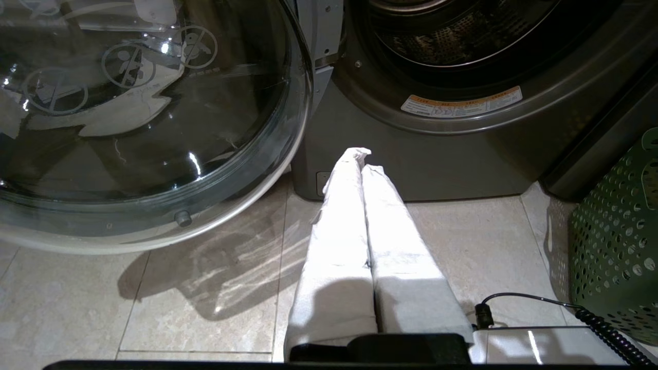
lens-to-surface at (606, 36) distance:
582 millimetres
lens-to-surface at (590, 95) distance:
653 millimetres
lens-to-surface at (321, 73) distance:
512 millimetres
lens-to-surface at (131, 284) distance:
821 millimetres
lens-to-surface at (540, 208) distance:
947 millimetres
